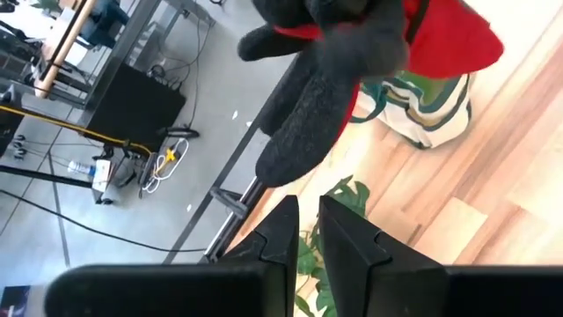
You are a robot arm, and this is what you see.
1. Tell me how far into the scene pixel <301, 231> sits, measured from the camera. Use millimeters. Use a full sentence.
The distance between the lens and pixel <301, 231> is 438 millimeters.
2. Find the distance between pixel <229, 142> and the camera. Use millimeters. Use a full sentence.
The z-distance from the camera to pixel <229, 142> is 1921 millimeters.
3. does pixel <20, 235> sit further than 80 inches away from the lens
Yes
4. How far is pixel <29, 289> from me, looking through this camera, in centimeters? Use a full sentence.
The distance between the lens and pixel <29, 289> is 309.4 centimeters.
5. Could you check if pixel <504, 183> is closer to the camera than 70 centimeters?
Yes
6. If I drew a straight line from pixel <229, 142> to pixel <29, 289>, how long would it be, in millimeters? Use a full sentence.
The direct distance between pixel <229, 142> and pixel <29, 289> works out to 3094 millimeters.
